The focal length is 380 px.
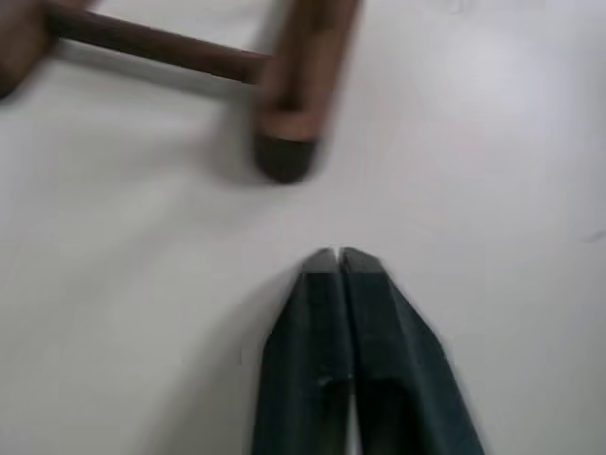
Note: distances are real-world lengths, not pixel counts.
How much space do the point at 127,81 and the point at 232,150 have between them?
42 millimetres

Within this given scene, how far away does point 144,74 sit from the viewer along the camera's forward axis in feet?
0.39

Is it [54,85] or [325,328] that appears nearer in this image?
[325,328]

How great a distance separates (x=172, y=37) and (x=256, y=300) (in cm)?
7.9

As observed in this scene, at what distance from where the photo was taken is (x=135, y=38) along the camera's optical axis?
0.11 m

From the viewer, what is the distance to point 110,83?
0.12 metres

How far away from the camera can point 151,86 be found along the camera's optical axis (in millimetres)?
118

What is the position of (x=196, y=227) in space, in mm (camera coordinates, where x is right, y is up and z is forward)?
(-29, 0, 103)

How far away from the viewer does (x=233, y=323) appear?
0.09m

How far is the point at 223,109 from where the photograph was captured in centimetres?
11.9

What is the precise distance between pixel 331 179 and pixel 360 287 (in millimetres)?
50

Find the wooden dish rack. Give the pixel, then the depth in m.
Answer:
[283, 143], 0.096 m

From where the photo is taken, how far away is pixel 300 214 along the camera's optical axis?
0.358ft

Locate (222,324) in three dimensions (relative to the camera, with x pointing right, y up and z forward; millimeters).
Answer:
(-20, -24, 92)

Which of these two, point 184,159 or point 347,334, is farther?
point 184,159

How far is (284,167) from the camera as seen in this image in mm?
103

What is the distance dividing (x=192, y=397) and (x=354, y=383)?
42 millimetres

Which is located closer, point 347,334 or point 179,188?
point 347,334
